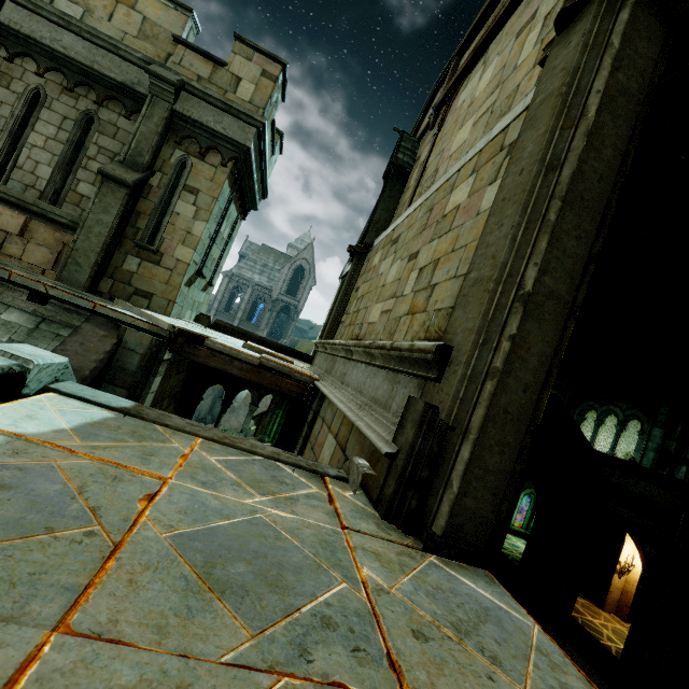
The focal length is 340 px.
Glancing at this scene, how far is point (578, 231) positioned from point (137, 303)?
8092mm

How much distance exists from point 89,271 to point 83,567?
7.60 meters

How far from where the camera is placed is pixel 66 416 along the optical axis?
2.15m

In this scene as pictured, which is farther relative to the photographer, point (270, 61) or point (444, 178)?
point (270, 61)

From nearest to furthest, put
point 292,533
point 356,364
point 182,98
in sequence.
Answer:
point 292,533 < point 356,364 < point 182,98

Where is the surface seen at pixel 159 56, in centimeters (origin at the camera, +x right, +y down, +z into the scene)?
(-402, -628, 751)

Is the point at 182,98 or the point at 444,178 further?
the point at 182,98

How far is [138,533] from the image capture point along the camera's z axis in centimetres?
138

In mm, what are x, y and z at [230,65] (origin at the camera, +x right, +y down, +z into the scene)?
(-2571, -6323, 7797)

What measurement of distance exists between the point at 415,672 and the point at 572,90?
11.8ft

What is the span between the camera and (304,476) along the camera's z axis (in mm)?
2771

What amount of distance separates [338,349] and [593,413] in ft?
117

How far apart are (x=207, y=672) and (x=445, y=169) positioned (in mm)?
7988

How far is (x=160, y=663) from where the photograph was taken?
903 millimetres

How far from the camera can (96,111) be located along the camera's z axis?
7426 mm

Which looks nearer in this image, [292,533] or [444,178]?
[292,533]

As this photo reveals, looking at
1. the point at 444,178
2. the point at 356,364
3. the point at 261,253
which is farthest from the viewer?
the point at 261,253

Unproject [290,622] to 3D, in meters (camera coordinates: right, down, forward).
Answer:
(-0.19, 0.99, 1.23)

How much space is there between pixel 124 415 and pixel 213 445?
66 cm

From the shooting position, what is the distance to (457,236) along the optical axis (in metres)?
4.32

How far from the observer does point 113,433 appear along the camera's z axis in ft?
7.11

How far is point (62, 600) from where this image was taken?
101 centimetres

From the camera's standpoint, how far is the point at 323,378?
7.11 meters
